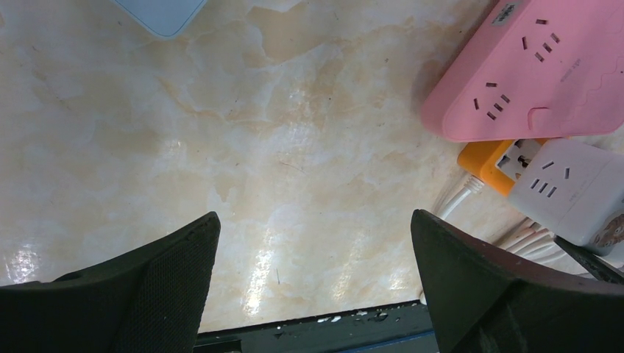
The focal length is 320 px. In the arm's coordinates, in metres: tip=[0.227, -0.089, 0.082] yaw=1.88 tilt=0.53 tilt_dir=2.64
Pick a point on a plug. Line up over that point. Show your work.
Plug: at (566, 193)
Spot straight below the gripper: (274, 156)
Error right in the picture ≈ 0.157 m
Error up in the picture ≈ -0.014 m
Picture right, in the arm's axes = (cos(yaw), sin(yaw)) = (cos(1.88), sin(1.88)) = (-0.304, 0.953)
Picture up, in the arm's axes = (-sin(yaw), cos(yaw)) = (-0.953, -0.304)
Move = error right × picture right + error up × picture up = 0.157 × (-0.304, 0.953) + (-0.014) × (-0.953, -0.304) = (-0.034, 0.154) m
Goal = tip + move = (0.227, -0.089) + (-0.034, 0.154) = (0.193, 0.065) m
Length of the move = √((-0.034)² + 0.154²) = 0.158 m
Already lined up (within 0.02 m)? 0.158 ≥ 0.02, so no
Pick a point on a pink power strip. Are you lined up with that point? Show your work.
Pink power strip: at (531, 84)
Spot straight below the gripper: (274, 156)
Error right in the picture ≈ 0.158 m
Error up in the picture ≈ 0.043 m
Picture right, in the arm's axes = (cos(yaw), sin(yaw)) = (cos(1.88), sin(1.88)) = (-0.304, 0.953)
Picture up, in the arm's axes = (-sin(yaw), cos(yaw)) = (-0.953, -0.304)
Move = error right × picture right + error up × picture up = 0.158 × (-0.304, 0.953) + 0.043 × (-0.953, -0.304) = (-0.089, 0.138) m
Goal = tip + move = (0.227, -0.089) + (-0.089, 0.138) = (0.138, 0.049) m
Length of the move = √((-0.089)² + 0.138²) = 0.164 m
Lined up (within 0.02 m)? 0.164 ≥ 0.02, so no
